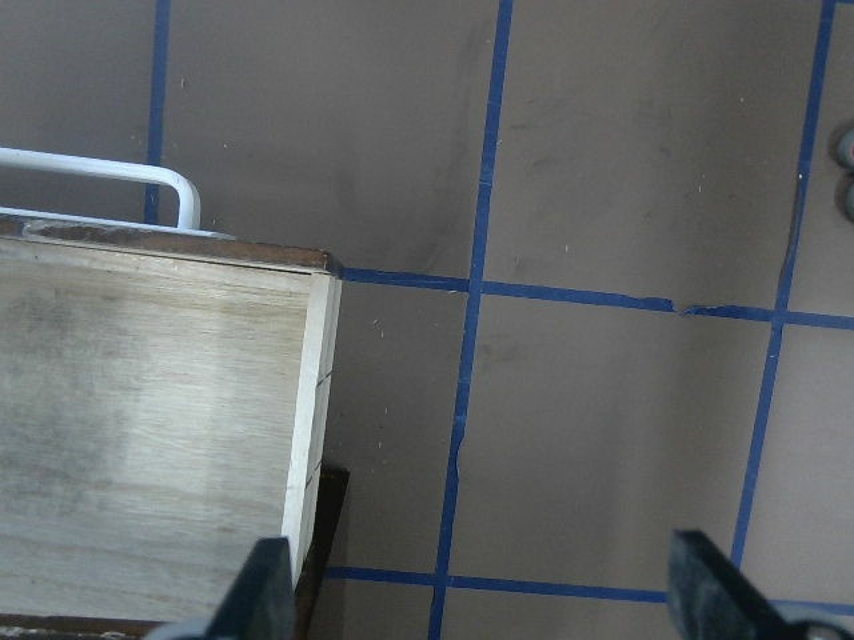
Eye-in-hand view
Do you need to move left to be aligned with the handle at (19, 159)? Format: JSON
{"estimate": true}
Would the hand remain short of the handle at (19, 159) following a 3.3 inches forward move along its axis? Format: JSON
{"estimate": true}
